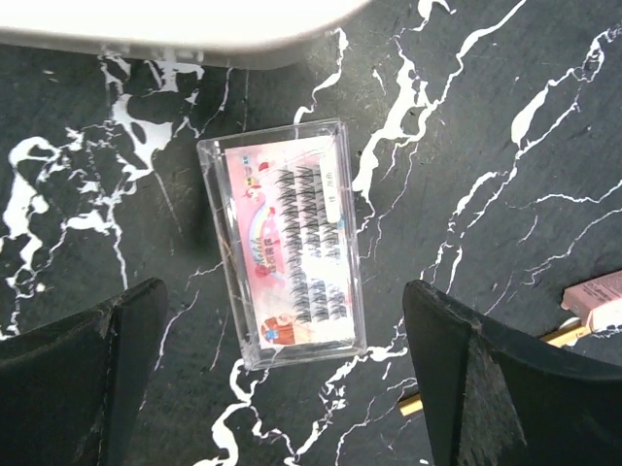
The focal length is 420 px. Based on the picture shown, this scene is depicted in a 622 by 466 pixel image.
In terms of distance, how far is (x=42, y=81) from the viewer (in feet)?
0.582

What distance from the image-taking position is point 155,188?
0.195m

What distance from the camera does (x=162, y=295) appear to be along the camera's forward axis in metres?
0.147

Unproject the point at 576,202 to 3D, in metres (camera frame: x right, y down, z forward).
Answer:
(0.134, -0.015, 0.212)

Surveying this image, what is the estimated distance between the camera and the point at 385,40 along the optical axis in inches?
7.18

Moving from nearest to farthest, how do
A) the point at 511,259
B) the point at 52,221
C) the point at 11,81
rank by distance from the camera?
the point at 11,81 < the point at 52,221 < the point at 511,259

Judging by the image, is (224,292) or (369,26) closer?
(369,26)

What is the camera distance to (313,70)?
7.25 inches

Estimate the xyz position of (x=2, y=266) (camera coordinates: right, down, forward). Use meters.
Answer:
(-0.151, 0.016, 0.202)

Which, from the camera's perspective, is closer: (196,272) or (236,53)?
(236,53)

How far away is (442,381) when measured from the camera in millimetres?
109

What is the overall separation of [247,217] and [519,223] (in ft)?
0.448

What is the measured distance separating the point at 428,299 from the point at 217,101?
0.411ft

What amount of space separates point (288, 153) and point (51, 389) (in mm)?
137

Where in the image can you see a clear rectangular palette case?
(291,243)

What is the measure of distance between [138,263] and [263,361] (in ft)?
0.275

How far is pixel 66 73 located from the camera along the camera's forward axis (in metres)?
0.177

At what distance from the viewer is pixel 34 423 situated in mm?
74
